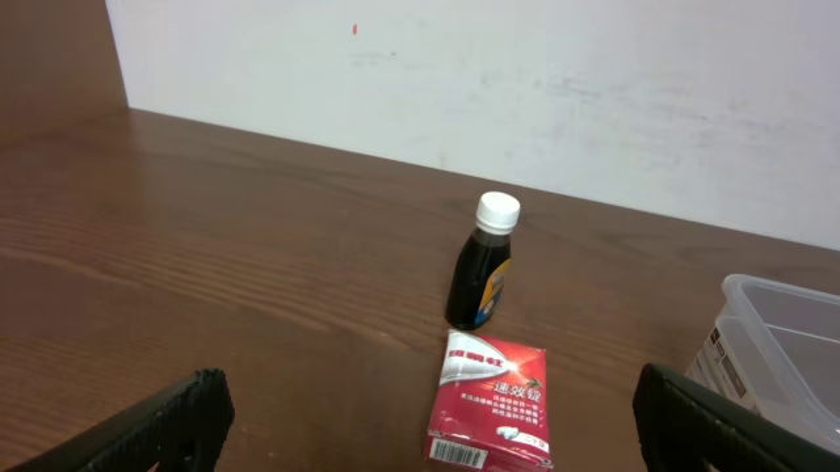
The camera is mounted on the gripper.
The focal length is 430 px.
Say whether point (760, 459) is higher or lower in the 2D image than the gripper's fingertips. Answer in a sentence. In the 2D image, point (760, 459) appears lower than the gripper's fingertips.
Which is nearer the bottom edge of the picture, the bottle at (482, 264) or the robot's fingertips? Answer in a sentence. The robot's fingertips are nearer the bottom of the picture than the bottle at (482, 264).
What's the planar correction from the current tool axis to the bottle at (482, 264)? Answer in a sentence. The alignment correction needed for the bottle at (482, 264) in the gripper's frame is 0.044 m right and 0.087 m down.
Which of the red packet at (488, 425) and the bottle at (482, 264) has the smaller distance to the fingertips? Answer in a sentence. In the comparison of the red packet at (488, 425) and the bottle at (482, 264), the gripper's nearest is the red packet.
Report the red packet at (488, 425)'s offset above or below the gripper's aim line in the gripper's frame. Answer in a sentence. The up/down move of the end effector in its own frame that lines it up with the red packet at (488, 425) is 0.128 m down.
